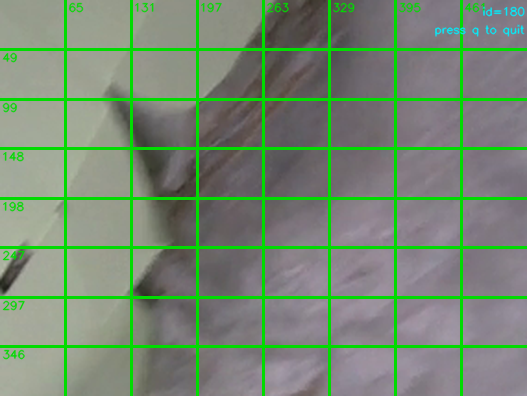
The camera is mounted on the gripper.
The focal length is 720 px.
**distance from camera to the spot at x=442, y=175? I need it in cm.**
15.8 cm

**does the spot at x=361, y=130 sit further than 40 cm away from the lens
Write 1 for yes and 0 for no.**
0

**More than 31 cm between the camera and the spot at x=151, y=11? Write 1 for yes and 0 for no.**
0

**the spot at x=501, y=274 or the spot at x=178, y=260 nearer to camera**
the spot at x=501, y=274

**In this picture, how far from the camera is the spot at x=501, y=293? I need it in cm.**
15.8 cm

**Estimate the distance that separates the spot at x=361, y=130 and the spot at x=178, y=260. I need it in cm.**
6.3 cm

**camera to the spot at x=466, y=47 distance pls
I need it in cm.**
14.9 cm

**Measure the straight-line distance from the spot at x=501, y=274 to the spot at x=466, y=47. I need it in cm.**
4.9 cm

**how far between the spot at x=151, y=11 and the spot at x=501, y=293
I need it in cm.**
10.7 cm

